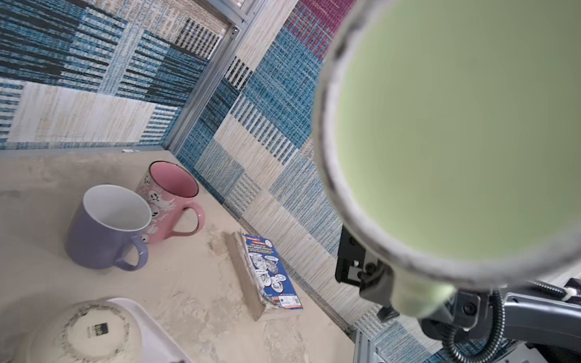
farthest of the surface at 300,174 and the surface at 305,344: surface at 300,174
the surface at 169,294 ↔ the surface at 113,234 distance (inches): 4.8
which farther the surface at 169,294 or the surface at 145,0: surface at 145,0
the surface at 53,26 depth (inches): 17.1
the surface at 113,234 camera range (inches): 14.9
